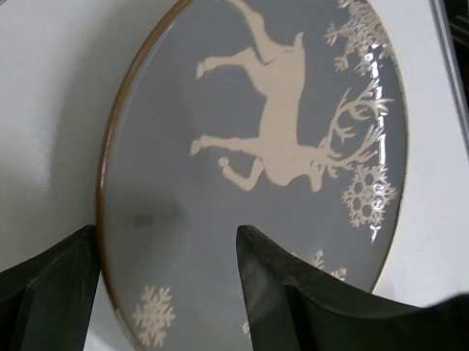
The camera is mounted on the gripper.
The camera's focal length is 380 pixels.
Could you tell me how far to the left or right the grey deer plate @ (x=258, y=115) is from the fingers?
Right by 4 centimetres.
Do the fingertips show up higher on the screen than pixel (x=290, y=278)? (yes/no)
Yes.
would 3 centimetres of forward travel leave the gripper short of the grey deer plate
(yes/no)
Yes.
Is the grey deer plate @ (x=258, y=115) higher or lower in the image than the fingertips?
Higher.
